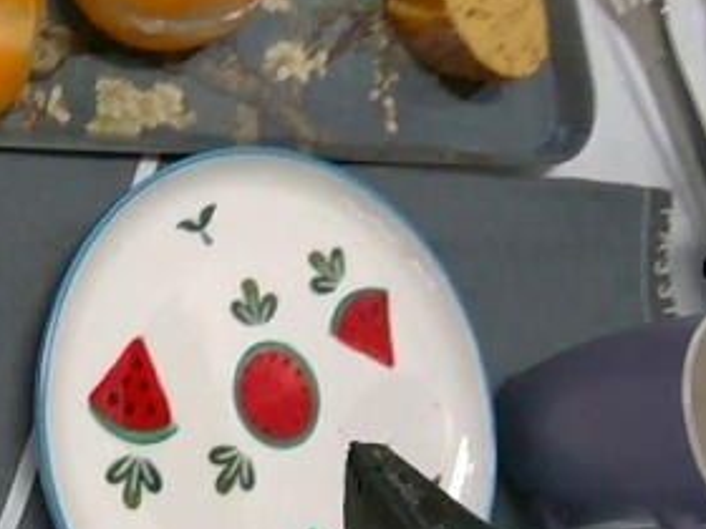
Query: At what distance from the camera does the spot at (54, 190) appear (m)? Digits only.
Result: 0.33
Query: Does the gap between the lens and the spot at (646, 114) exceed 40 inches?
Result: no
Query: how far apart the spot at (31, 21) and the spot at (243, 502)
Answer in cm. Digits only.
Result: 18
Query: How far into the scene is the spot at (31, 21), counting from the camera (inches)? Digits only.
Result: 12
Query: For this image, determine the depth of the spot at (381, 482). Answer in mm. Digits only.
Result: 124
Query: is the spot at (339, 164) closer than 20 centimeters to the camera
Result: no
